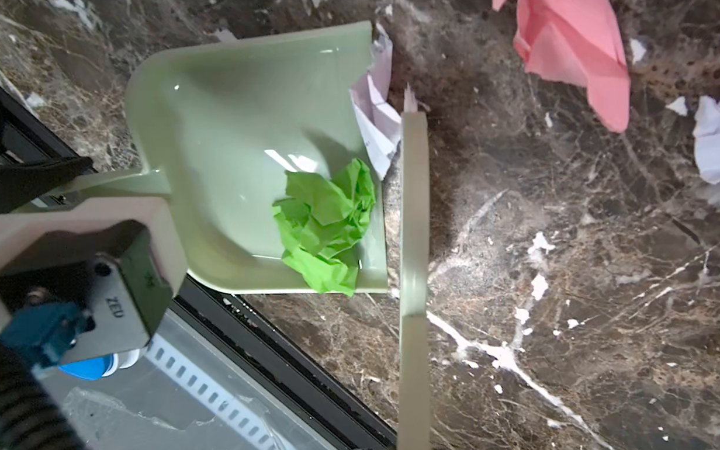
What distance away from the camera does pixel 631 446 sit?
0.720 ft

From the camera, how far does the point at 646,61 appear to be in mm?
150

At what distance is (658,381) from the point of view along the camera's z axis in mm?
198

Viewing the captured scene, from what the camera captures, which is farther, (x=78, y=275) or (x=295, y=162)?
(x=295, y=162)

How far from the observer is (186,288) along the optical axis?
1.003 ft

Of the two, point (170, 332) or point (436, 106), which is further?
point (170, 332)

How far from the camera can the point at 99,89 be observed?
0.259m

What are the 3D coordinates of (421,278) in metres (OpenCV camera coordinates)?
(0.016, 0.013, 0.096)

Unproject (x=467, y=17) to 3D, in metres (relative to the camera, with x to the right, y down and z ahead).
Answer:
(0.047, -0.082, 0.169)

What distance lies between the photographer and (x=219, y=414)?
0.354 meters

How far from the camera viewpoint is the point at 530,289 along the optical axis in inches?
8.10

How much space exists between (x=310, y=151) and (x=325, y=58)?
4.4cm

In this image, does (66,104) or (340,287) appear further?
(66,104)

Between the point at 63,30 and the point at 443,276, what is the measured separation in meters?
0.250

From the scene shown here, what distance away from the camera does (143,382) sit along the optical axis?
0.373 metres

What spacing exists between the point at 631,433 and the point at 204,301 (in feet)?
0.982

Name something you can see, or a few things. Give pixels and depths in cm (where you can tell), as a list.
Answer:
- pale dustpan [228,128]: 22.0 cm
- brush [414,224]
- table [580,310]: 20.0 cm

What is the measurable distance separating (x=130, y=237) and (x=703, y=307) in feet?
0.808
